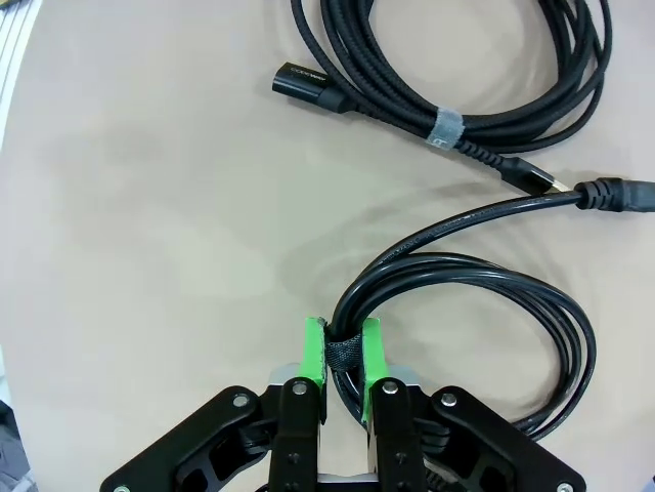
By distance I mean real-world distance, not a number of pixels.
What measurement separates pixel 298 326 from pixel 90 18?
0.699ft

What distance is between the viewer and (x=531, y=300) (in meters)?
0.16

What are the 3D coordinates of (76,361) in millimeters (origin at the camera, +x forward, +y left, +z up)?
(201, 169, -71)

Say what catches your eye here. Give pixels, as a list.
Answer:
- coiled black cable (513, 297)
- braided cable (471, 82)

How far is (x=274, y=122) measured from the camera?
16.0 centimetres

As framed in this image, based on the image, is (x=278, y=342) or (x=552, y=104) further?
(x=278, y=342)

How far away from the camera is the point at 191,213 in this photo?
17.2 cm

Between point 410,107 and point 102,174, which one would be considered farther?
point 102,174

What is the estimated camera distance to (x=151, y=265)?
18.0 centimetres

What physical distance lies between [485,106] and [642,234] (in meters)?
0.12

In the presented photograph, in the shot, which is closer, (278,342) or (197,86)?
(197,86)

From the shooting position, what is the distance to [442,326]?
0.578 ft

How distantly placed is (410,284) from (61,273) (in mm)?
201

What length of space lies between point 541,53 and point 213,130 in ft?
0.54

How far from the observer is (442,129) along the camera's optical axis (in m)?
0.14

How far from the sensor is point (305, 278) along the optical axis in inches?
6.90

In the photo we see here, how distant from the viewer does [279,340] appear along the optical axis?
0.604 ft

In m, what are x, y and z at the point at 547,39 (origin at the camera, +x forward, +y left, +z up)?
(0.139, -0.109, 0.107)
